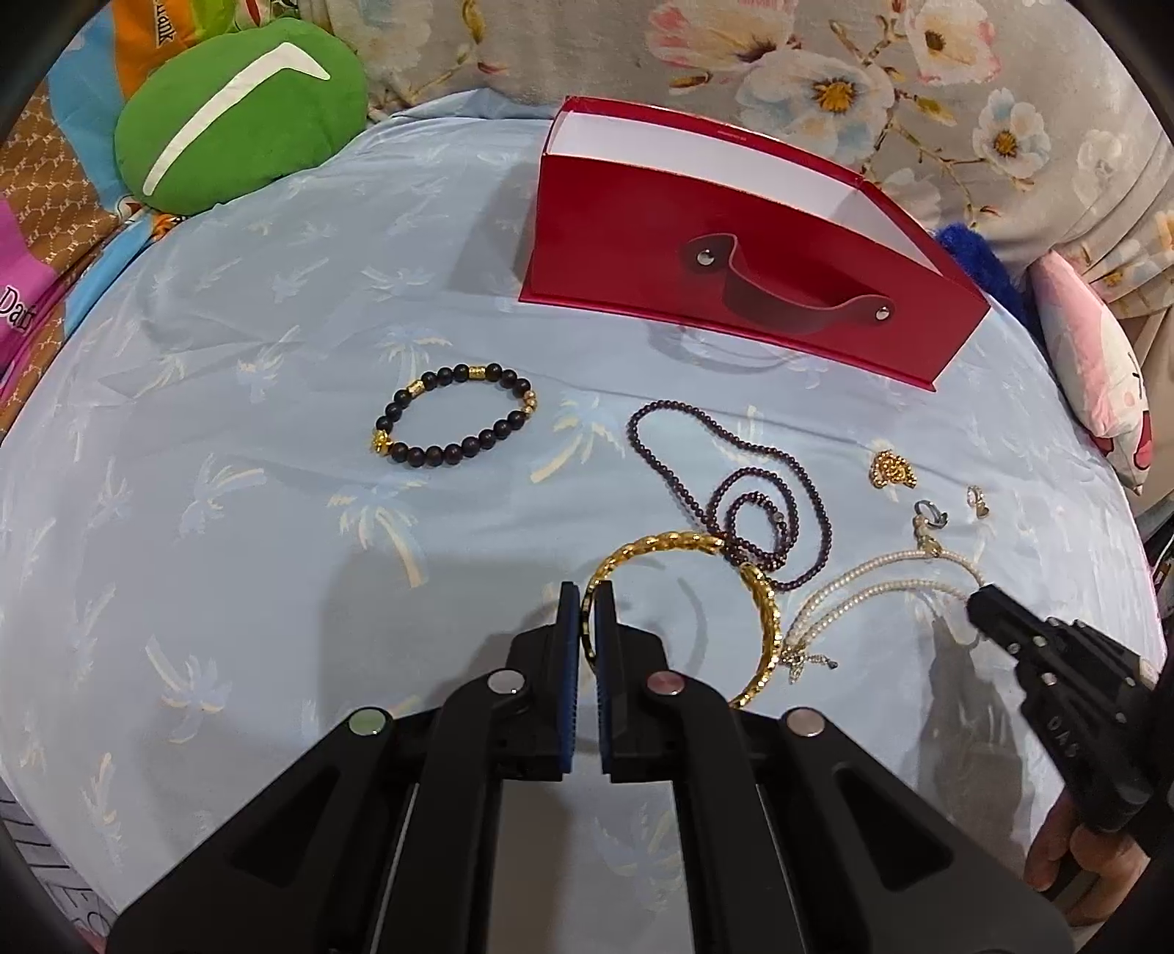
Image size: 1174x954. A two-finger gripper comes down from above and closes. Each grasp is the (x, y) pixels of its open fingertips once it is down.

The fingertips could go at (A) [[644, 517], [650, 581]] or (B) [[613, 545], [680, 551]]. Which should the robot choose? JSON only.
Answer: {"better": "A", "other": "finger_hits_object"}

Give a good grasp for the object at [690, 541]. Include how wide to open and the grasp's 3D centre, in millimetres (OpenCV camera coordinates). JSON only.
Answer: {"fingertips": [[672, 514], [686, 579]], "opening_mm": 29, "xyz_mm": [37, 28, 176]}

